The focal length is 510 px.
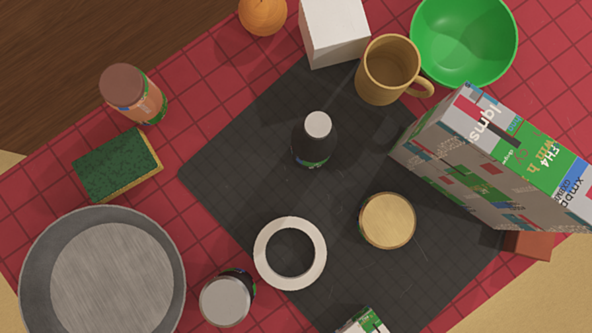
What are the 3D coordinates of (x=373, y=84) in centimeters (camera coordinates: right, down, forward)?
(10.8, -11.4, 71.7)

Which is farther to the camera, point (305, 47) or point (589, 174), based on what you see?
point (305, 47)

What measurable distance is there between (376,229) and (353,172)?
0.322 feet

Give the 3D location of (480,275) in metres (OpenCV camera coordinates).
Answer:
(0.283, 0.168, 0.787)

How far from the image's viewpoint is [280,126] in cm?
80.4

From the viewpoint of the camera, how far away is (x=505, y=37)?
0.782m

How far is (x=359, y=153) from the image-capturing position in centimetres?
80.1

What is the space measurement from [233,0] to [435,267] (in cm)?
77.4

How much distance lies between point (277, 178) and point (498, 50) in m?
0.394

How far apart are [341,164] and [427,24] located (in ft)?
0.851

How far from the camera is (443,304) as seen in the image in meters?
0.779

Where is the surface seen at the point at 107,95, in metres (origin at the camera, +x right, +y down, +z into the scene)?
(-0.247, -0.093, 0.672)

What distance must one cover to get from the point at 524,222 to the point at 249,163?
0.398 m

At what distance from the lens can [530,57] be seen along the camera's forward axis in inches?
32.43

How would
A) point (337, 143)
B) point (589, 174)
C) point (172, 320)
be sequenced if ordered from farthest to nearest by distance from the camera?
point (337, 143)
point (172, 320)
point (589, 174)

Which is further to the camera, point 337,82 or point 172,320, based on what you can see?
point 337,82

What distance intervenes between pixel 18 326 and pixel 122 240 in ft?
3.605

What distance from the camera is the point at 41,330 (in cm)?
74.1

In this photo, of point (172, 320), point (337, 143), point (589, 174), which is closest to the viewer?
point (589, 174)

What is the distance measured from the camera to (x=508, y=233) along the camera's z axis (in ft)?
2.568

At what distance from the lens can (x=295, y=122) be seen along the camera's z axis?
805 millimetres

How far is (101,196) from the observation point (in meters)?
0.753

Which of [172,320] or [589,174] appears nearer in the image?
[589,174]
